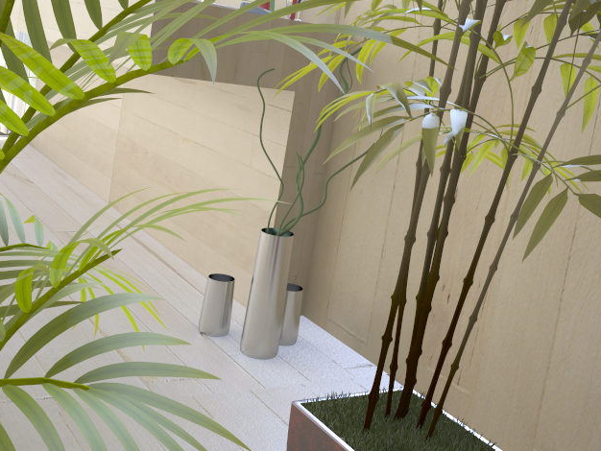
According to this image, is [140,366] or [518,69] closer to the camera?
[140,366]

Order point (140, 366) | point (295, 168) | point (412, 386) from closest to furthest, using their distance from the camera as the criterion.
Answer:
1. point (140, 366)
2. point (412, 386)
3. point (295, 168)

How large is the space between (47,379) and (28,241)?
2.04 metres

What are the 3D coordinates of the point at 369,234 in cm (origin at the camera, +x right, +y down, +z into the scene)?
(17, 2, 209)

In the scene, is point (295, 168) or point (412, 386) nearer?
point (412, 386)

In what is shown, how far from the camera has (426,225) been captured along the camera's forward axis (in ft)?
6.24

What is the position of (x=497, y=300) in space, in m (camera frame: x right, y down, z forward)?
(0.40, 0.15, 1.71)

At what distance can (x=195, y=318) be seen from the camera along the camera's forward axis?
86.4 inches

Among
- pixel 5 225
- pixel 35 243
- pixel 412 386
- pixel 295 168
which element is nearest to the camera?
pixel 5 225

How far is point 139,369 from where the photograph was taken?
2.39 feet

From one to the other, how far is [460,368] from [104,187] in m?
1.90

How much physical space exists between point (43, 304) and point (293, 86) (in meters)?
1.45

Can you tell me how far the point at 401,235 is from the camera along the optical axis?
1977mm

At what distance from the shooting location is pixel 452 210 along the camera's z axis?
183 cm

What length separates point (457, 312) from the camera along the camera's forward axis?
1.09 m

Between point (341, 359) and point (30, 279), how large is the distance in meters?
1.47

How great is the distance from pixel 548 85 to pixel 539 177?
0.18 metres

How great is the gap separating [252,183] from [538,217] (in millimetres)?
912

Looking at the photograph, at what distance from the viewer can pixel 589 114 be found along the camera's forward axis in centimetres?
122

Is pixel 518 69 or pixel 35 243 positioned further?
pixel 35 243

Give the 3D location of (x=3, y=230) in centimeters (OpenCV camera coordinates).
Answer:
(-29, 0, 86)

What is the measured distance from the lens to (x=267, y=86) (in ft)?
6.86

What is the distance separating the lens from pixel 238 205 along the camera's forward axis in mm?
2374
